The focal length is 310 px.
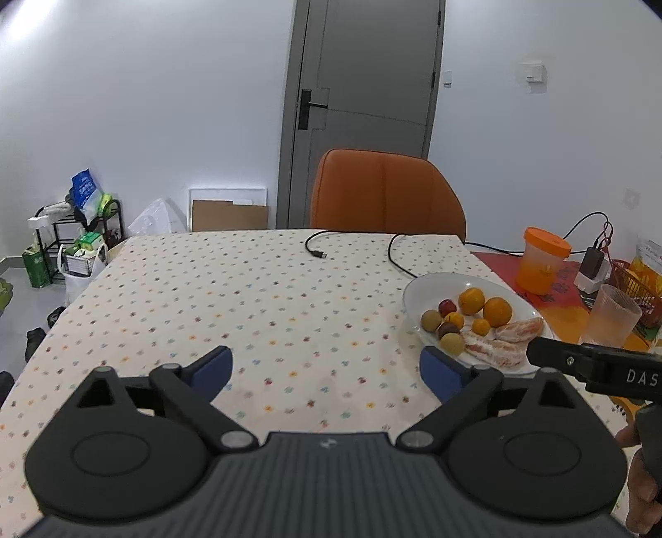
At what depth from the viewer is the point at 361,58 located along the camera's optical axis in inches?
55.34

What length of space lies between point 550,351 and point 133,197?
6.541 ft

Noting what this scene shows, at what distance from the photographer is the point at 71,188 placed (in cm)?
128.8

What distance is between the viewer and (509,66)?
92.5 centimetres

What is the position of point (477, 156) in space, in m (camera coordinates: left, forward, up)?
(-0.712, 1.279, 0.579)

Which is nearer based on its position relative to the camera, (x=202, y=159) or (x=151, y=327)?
(x=151, y=327)

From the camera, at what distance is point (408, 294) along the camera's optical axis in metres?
0.368

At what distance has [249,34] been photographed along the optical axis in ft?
4.091

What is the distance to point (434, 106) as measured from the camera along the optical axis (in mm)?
1583

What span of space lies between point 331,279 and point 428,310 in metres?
0.147

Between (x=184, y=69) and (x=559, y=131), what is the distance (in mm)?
1793

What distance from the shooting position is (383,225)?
2.690 feet

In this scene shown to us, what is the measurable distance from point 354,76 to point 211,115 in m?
0.821

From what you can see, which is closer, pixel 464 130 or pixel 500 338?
pixel 500 338

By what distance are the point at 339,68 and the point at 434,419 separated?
1797mm

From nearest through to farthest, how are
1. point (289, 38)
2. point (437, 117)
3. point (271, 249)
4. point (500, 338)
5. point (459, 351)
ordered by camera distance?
1. point (459, 351)
2. point (500, 338)
3. point (271, 249)
4. point (289, 38)
5. point (437, 117)

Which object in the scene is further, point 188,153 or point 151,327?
point 188,153

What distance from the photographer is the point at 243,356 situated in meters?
0.297

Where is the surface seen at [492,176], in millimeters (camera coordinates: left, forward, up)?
(-729, 1192, 451)

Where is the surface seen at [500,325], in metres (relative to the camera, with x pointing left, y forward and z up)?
(-0.227, 0.361, -0.063)

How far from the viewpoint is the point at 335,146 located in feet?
5.381

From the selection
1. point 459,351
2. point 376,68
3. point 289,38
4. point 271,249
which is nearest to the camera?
point 459,351

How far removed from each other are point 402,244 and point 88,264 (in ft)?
5.077
